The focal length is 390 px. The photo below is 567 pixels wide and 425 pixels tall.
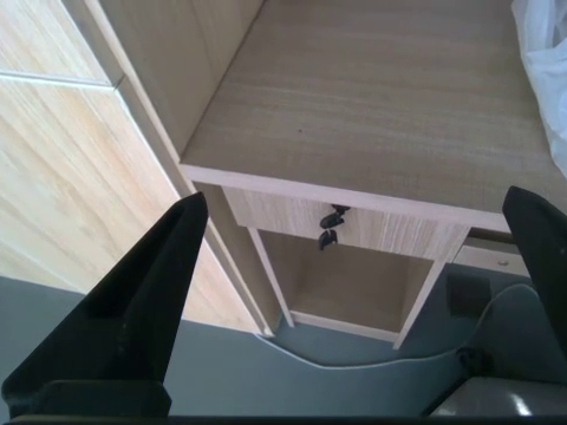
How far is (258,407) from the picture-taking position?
95.7cm

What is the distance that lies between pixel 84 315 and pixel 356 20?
0.556m

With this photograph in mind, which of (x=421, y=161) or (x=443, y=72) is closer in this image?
(x=421, y=161)

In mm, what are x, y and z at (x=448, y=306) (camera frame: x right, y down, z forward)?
(451, 257, 1009)

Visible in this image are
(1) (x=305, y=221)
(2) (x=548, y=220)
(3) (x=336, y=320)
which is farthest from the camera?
(3) (x=336, y=320)

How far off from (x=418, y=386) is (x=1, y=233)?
0.948 meters

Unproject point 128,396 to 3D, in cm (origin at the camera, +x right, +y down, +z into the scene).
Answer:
(-2.7, 3.2, 7.0)

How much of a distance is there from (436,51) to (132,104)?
37.6 cm

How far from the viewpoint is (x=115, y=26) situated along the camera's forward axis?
310mm

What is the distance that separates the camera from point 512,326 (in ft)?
3.152

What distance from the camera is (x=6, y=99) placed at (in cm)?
38.5

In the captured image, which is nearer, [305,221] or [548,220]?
[548,220]

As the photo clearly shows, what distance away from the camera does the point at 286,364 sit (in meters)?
0.996

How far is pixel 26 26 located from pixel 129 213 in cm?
27.0

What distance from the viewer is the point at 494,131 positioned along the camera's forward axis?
0.409 m

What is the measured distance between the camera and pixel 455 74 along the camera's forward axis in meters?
0.464

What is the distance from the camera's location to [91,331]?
0.081 m

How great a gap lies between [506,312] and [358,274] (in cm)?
42.6

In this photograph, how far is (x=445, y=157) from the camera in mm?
397

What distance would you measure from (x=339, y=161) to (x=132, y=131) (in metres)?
0.205

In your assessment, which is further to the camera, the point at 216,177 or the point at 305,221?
the point at 305,221

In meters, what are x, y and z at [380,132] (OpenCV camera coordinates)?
(0.110, -0.089, 0.424)

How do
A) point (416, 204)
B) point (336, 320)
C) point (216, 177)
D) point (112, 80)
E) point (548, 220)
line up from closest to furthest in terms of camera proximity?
1. point (548, 220)
2. point (112, 80)
3. point (416, 204)
4. point (216, 177)
5. point (336, 320)
